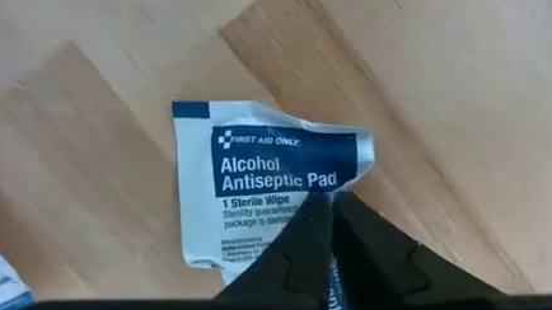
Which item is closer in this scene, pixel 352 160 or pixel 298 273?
pixel 298 273

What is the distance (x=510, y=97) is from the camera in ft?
0.32

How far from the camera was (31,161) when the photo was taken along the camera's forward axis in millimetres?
111

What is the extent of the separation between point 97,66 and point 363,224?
2.89 inches

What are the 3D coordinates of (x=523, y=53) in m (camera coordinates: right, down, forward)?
(0.059, -0.024, 0.093)

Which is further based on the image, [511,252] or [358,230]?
[511,252]

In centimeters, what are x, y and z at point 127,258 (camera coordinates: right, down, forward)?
(-4.0, 2.8, 11.6)

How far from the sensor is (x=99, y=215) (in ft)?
0.37

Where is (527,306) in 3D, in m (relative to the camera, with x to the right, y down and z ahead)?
(0.022, 0.013, 0.034)

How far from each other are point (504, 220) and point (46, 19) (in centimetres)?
12.5

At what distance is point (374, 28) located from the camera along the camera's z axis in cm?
9.5

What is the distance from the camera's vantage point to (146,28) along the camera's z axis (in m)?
0.10

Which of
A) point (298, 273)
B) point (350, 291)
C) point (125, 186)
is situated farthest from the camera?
point (125, 186)

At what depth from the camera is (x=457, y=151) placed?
0.10m

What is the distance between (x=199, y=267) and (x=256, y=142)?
0.04 m

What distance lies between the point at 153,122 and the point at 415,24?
68 mm

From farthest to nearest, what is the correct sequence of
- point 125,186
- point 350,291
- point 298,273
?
point 125,186
point 350,291
point 298,273

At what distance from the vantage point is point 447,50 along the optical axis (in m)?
0.10

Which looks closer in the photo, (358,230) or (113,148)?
(358,230)

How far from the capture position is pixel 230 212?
107 mm

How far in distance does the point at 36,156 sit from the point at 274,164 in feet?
0.20

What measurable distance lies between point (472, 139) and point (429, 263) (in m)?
0.04

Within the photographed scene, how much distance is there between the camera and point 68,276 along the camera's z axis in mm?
119
